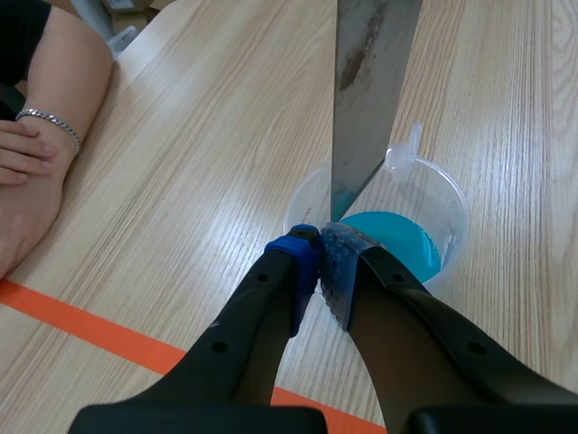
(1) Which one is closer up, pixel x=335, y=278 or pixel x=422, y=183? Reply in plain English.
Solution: Pixel x=335, y=278 is in front.
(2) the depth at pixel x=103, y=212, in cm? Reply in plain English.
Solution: That's 35.2 centimetres.
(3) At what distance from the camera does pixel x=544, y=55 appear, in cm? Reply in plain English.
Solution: Depth: 34.0 centimetres.
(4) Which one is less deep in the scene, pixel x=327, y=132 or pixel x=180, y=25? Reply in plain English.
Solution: Pixel x=327, y=132, by the look of it.
